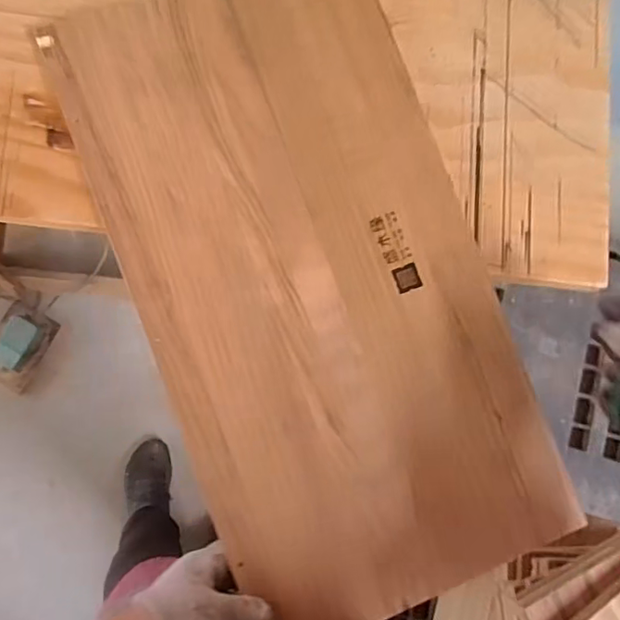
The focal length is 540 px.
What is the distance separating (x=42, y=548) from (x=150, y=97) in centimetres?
101.5

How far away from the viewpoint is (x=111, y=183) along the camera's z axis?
434 millimetres

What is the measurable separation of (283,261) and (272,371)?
0.307 ft

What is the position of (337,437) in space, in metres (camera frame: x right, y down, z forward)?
(0.021, 0.106, 0.450)

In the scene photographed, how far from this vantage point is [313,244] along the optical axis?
474 mm

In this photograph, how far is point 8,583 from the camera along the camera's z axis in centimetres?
101.6

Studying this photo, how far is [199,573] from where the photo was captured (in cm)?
39.9

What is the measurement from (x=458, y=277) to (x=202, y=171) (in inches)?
9.45

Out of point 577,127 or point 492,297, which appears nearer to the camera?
point 492,297

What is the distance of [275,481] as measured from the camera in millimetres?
429

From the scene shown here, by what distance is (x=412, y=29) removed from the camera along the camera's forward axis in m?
0.554

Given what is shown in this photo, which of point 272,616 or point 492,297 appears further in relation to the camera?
point 492,297

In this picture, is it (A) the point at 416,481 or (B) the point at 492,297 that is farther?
(B) the point at 492,297

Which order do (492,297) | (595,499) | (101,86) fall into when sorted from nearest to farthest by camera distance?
(101,86) → (492,297) → (595,499)

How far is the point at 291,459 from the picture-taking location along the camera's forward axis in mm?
437

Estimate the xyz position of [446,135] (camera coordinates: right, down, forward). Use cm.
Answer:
(12.2, -15.9, 54.5)

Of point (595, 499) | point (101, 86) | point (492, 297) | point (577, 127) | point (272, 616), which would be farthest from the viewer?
point (595, 499)

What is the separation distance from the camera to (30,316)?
44.20 inches

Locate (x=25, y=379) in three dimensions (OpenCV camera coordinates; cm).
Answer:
(-62.1, 15.2, 110.3)

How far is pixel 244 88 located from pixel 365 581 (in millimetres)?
424

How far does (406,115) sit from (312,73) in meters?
0.091

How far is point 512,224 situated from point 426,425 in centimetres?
20.8

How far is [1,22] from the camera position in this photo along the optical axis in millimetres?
446
